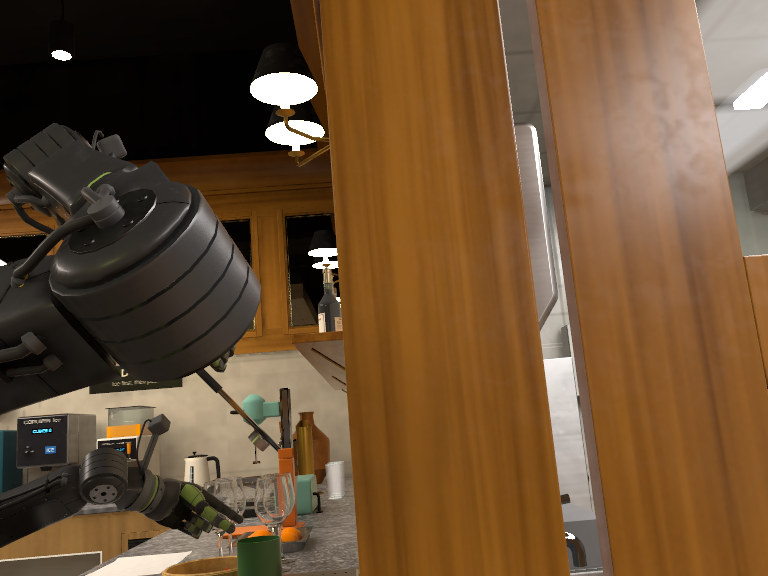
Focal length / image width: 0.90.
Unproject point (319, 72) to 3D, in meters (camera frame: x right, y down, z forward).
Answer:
(-0.331, -1.107, 3.574)

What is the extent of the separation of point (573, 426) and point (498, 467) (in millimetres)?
2307

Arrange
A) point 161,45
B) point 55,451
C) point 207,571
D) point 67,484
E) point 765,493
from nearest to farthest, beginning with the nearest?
point 765,493
point 67,484
point 207,571
point 55,451
point 161,45

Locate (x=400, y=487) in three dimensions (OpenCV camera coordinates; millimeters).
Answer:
(16, 193, 672)

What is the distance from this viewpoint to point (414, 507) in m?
0.669

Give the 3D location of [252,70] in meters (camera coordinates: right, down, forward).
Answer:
(-0.944, -1.562, 4.995)

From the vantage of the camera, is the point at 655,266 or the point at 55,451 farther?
the point at 55,451

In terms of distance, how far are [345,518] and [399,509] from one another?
1817 mm

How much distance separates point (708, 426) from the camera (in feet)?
2.253

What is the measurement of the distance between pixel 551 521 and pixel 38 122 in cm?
513.8

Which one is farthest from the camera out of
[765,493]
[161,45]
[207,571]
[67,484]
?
[161,45]

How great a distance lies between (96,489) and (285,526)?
1279mm

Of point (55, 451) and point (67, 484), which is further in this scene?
point (55, 451)

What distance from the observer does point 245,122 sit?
4916 millimetres

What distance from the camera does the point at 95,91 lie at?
4940 mm

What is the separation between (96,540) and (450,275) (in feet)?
11.774

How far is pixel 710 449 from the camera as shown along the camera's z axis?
2.239ft

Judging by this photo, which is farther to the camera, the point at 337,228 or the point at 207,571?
the point at 207,571

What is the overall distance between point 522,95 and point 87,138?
3.112 meters

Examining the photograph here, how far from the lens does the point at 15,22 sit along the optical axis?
449.2 cm

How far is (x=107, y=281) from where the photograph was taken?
13.31 inches

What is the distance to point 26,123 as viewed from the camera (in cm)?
488.2

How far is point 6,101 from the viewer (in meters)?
4.912
